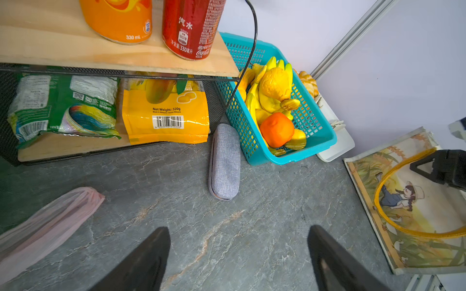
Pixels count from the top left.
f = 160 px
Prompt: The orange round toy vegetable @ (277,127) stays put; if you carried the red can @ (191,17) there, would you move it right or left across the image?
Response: right

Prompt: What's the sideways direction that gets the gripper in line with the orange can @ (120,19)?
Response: left

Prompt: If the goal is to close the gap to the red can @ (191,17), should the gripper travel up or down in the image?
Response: up

